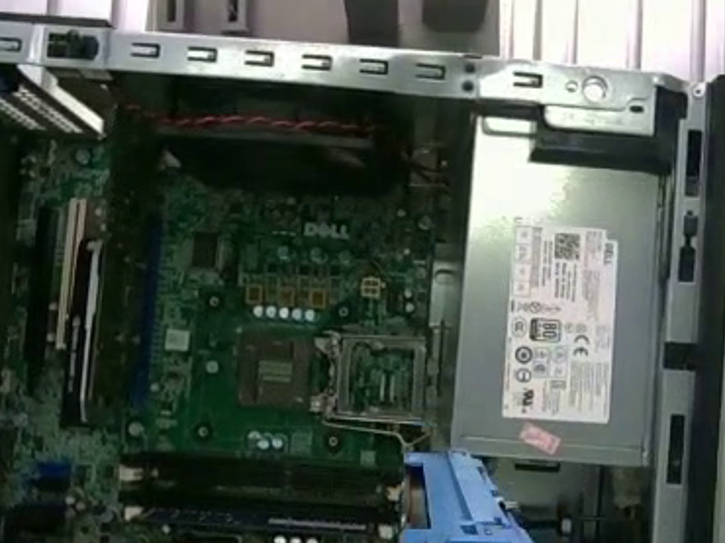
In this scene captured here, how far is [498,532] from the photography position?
0.469 feet

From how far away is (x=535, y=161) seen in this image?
0.314 m

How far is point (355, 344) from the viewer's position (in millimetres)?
444

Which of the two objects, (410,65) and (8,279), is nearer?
(410,65)

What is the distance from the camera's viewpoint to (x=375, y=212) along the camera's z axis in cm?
45.7

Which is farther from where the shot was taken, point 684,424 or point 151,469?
point 151,469

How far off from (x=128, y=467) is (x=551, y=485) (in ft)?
0.791

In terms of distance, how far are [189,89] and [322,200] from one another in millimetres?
151

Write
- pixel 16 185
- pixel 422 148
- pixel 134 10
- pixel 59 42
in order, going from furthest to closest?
1. pixel 134 10
2. pixel 16 185
3. pixel 422 148
4. pixel 59 42

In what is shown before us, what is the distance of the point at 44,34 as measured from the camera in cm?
31.4

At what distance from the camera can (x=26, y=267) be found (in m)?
0.463

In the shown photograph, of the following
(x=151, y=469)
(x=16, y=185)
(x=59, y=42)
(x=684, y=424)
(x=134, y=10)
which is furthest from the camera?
(x=134, y=10)

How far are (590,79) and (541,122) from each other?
25 mm

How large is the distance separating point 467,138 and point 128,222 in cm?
18.8

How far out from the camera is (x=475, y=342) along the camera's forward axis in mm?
305

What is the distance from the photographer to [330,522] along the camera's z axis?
428 millimetres

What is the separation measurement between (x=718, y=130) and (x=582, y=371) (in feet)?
0.352

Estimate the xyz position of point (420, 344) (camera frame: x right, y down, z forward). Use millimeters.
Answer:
(33, 42, 442)

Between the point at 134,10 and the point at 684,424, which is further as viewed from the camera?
the point at 134,10

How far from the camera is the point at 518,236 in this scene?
1.017 feet

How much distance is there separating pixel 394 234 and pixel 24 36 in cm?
21.5

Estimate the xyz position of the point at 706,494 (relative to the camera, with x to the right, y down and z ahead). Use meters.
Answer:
(0.130, 0.084, 0.280)

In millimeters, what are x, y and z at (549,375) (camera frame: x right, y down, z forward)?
(74, 41, 302)
